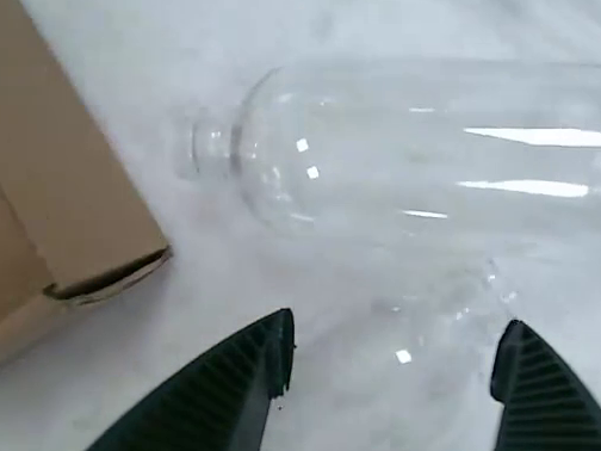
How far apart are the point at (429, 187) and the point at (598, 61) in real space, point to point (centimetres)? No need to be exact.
5 centimetres
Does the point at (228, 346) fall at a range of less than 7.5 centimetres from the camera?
No
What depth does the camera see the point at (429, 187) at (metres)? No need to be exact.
0.15 metres
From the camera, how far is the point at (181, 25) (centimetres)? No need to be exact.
16 centimetres
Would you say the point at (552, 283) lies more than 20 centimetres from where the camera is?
No
